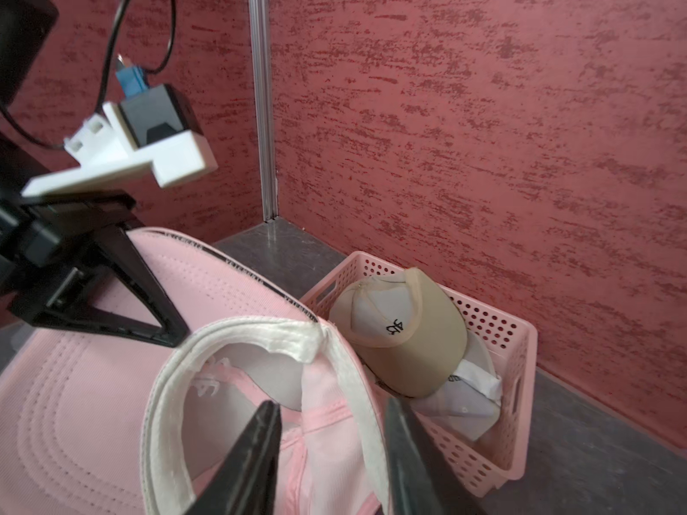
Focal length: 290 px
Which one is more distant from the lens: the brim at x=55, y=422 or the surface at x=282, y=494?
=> The brim at x=55, y=422
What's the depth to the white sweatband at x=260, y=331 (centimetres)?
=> 18.5 centimetres
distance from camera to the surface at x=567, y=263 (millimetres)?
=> 464 millimetres
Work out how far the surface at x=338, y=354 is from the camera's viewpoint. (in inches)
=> 7.1 inches
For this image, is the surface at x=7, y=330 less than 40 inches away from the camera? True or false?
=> True
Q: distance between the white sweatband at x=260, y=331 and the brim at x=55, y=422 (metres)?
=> 0.138 metres
